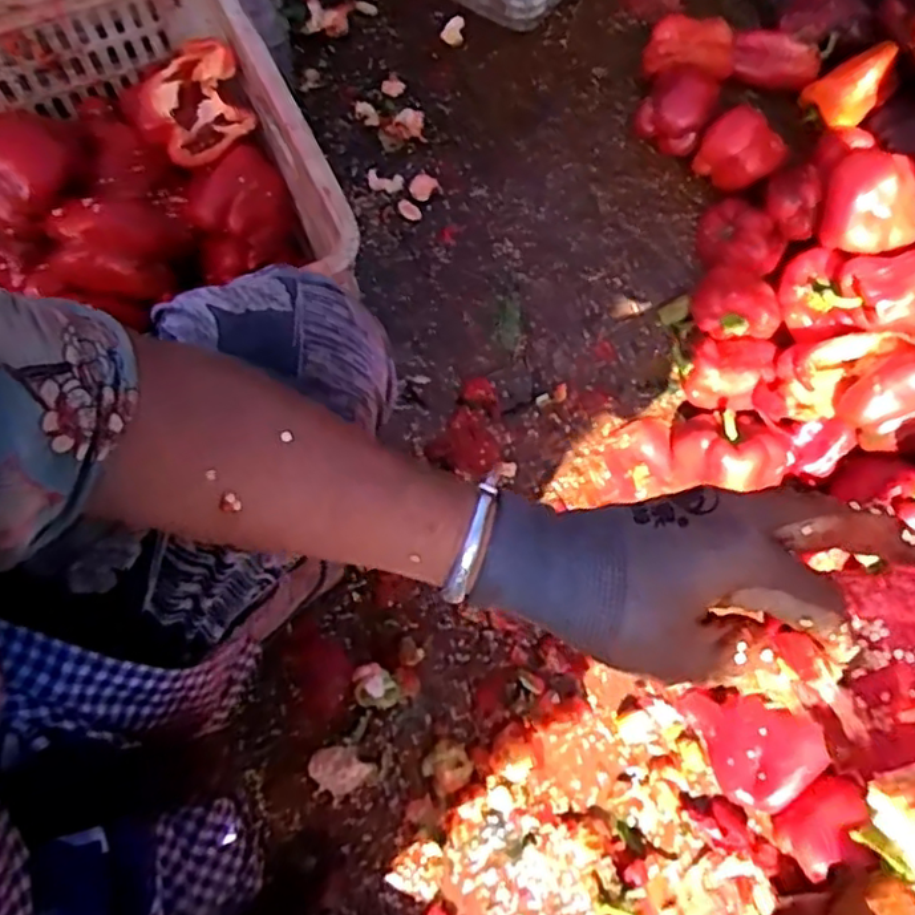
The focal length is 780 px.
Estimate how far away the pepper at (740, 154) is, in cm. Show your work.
Endpoints: (694, 173), (766, 117)
Real span ≈ 10.4 cm
Apparent span = √((766 − 694)² + (173 − 117)²) = 91 px
Distance = focal length × real span ÷ apparent span = 780 × 10.4 ÷ 91 = 89.1 cm
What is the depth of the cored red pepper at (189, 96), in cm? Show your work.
Endpoints: (140, 132), (235, 56)
Real span ≈ 10.8 cm
Apparent span = √((235 − 140)² + (132 − 56)²) = 122 px
Distance = focal length × real span ÷ apparent span = 780 × 10.8 ÷ 122 = 69.0 cm
